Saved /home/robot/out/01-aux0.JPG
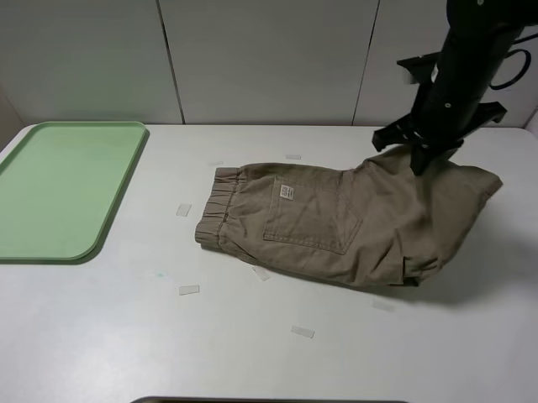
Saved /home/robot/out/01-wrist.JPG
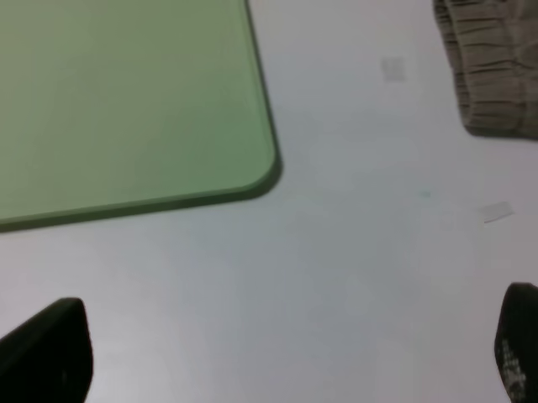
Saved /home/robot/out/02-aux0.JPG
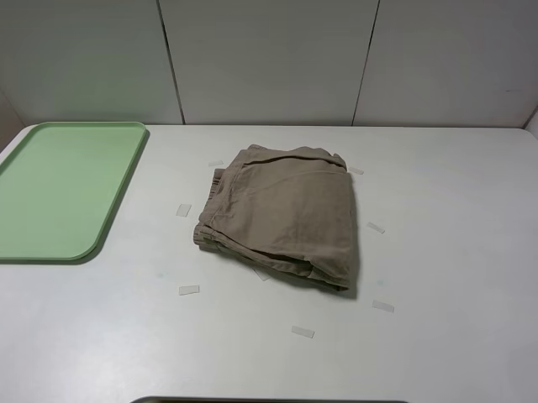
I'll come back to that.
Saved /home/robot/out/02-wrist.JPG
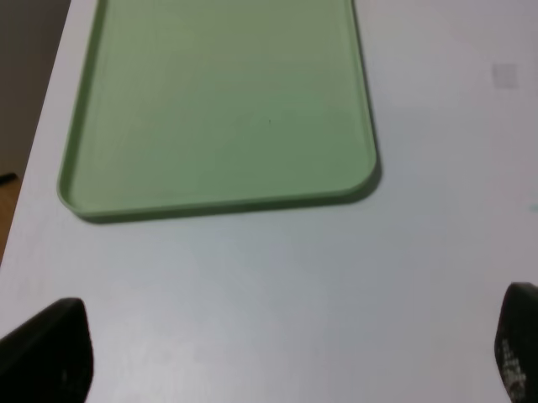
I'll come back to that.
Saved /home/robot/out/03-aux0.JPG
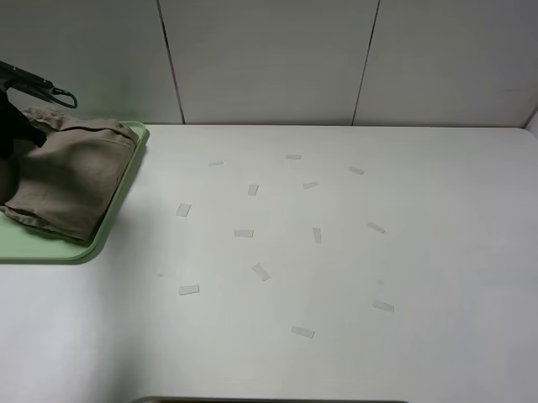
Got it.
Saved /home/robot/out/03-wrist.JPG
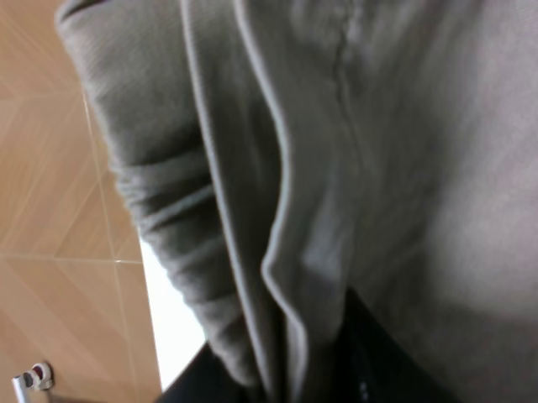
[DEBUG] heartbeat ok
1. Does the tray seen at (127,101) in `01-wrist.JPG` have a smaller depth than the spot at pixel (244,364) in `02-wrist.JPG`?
No.
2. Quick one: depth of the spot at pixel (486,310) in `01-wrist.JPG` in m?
0.353
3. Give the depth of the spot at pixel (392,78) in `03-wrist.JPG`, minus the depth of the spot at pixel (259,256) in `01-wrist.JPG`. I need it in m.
-0.236
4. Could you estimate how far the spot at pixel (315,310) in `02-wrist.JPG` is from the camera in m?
0.356
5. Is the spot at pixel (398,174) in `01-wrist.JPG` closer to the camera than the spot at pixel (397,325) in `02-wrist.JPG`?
No.
